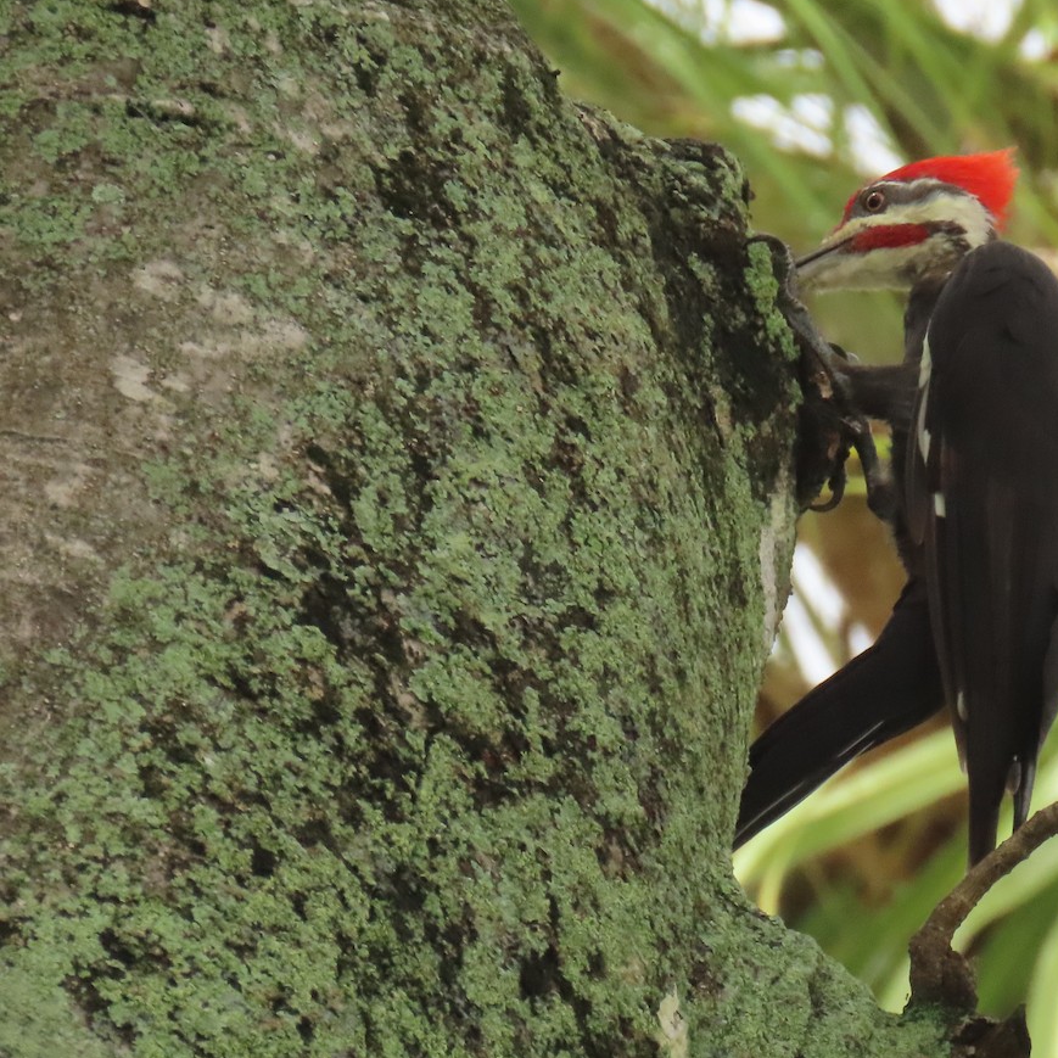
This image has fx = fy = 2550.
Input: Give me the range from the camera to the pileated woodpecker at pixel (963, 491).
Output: about 137.4 cm
